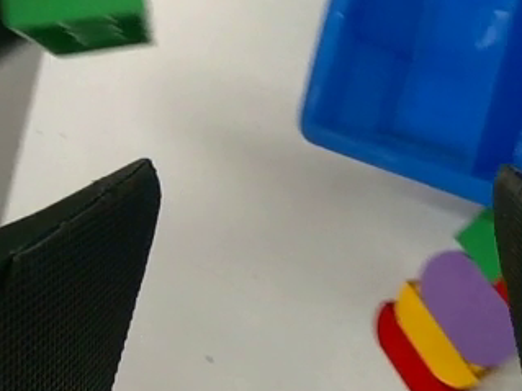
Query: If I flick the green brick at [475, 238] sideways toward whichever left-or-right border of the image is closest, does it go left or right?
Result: right
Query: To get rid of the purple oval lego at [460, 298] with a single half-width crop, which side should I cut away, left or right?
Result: right
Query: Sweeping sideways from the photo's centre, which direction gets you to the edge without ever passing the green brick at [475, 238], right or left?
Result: left
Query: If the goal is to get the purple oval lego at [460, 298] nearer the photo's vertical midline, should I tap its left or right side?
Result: right
